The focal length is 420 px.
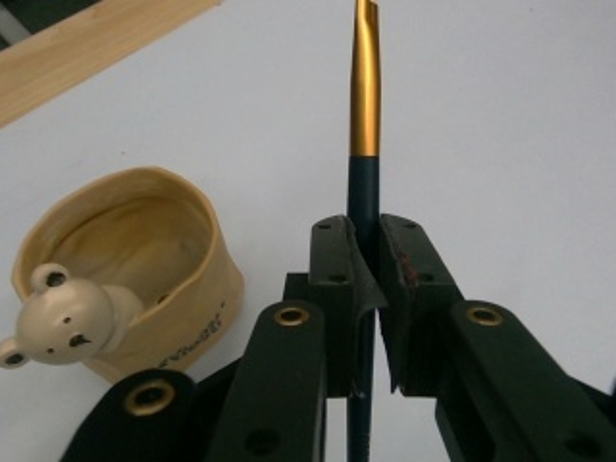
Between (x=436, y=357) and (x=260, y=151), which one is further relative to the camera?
(x=260, y=151)

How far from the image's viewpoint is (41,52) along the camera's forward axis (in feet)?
1.145

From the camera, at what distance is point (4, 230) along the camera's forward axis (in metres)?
0.251

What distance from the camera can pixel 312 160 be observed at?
278 mm

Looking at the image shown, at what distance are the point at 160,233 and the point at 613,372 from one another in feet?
0.829

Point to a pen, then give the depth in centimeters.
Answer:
(366, 116), 10.0 centimeters

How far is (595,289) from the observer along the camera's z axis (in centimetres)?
23.7

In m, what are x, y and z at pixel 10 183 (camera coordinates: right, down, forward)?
(-0.186, -0.029, 0.266)

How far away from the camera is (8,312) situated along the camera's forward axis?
0.230 meters

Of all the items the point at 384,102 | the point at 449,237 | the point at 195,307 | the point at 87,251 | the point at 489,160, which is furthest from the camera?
the point at 384,102

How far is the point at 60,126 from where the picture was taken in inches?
11.32

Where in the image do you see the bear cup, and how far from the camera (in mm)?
[131, 276], 229 mm

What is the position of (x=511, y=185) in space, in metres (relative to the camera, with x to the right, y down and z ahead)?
(0.134, -0.030, 0.270)

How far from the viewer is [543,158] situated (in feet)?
0.921

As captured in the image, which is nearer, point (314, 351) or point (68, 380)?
point (314, 351)

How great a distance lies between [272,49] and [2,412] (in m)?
0.286

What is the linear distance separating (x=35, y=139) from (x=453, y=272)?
0.282 m

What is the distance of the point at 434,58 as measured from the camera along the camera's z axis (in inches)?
12.74

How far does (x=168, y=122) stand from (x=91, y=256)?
123mm
